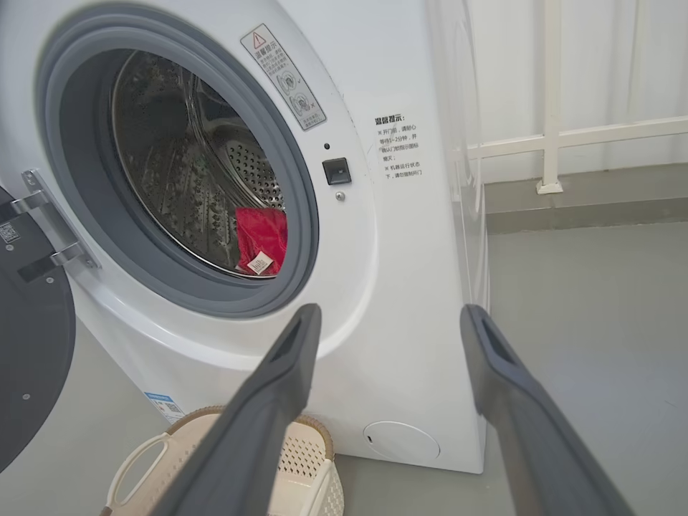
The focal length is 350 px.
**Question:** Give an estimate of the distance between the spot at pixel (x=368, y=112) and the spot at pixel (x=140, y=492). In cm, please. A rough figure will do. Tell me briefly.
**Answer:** About 55 centimetres, straight-line.

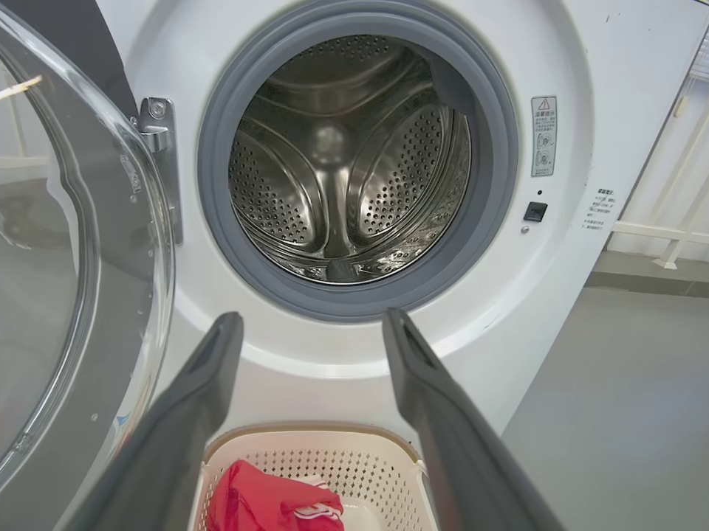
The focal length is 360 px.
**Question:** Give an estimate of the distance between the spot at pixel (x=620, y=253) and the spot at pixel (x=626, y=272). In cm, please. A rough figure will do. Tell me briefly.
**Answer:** About 14 centimetres, straight-line.

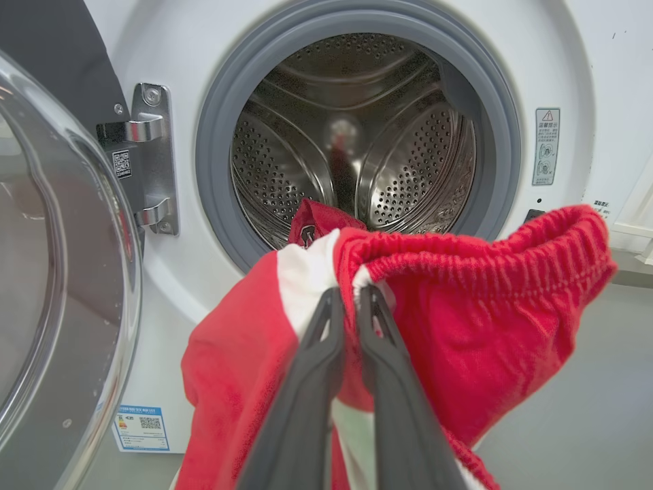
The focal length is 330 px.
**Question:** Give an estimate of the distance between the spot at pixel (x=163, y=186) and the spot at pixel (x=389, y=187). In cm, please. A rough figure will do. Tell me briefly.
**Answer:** About 46 centimetres, straight-line.

